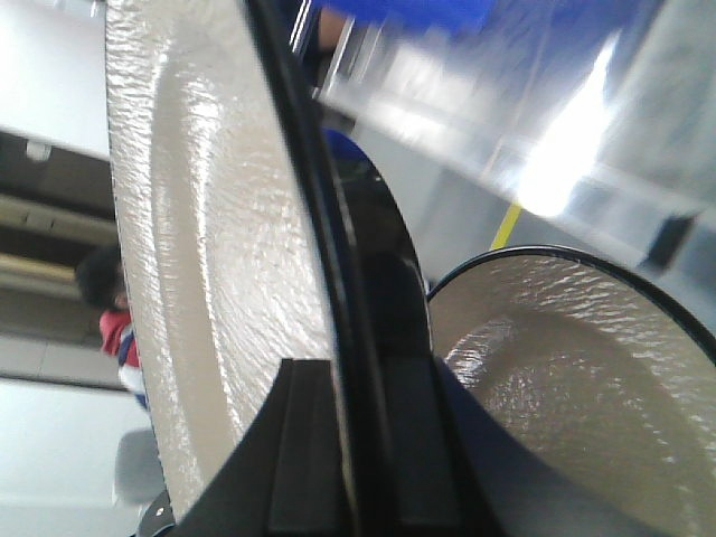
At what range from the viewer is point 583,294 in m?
0.249

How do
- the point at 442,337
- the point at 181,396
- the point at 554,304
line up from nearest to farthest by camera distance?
the point at 181,396 < the point at 554,304 < the point at 442,337

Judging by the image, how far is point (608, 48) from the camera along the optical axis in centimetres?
42.1

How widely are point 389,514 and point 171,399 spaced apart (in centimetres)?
18.4

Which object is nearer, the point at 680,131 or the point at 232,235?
the point at 232,235

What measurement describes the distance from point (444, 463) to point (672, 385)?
0.599 feet

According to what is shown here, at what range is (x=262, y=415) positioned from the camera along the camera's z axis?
87 mm

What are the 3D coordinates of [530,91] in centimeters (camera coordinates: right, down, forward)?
(14.8, -13.8, 48.0)

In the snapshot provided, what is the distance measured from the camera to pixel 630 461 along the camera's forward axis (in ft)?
0.782

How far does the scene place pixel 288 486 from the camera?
0.235 feet

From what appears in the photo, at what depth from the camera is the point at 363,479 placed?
0.255ft

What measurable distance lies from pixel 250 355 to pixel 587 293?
15.2 centimetres

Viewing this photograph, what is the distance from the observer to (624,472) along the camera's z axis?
24.1cm

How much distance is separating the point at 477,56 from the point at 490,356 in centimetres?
36.7

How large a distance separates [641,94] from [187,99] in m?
0.332

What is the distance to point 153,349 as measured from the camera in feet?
0.789

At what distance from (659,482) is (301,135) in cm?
22.2

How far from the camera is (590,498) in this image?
0.220 feet

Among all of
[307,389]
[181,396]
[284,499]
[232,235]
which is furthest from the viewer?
[181,396]

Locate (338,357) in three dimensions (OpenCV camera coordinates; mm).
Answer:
(-3, 17, 87)

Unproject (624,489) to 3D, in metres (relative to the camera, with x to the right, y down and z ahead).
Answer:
(0.115, 0.104, 0.242)

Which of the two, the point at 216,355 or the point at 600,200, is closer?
the point at 216,355

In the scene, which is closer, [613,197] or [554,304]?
[554,304]
